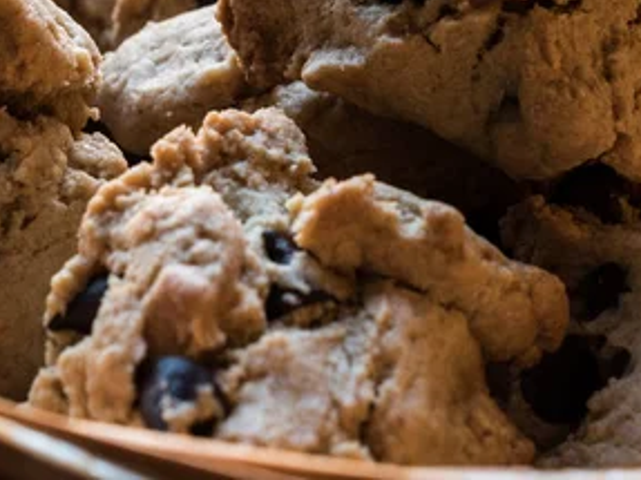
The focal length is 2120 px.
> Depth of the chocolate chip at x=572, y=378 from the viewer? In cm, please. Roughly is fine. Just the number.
21
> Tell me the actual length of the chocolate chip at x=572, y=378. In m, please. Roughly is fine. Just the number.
0.01
